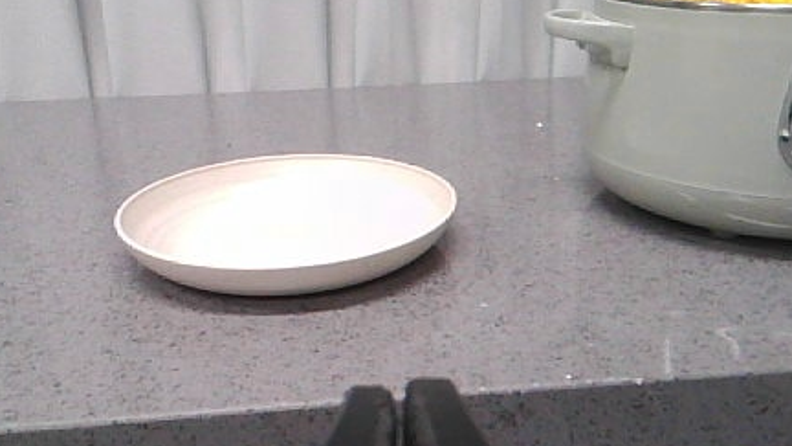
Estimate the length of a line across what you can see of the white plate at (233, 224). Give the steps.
Actual size ≈ 18.6 cm
Edges: (114, 224), (446, 224)
Size in the image = 446 - 114 = 332 px
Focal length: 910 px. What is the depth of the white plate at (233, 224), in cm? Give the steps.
Depth = focal length × actual size / size in the image = 910 × 18.6 / 332 = 51.0 cm
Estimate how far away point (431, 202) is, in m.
0.553
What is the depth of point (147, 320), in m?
0.456
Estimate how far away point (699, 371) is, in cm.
39.3
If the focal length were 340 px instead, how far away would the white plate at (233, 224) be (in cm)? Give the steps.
Depth = focal length × actual size / size in the image = 340 × 18.6 / 332 = 19.0 cm
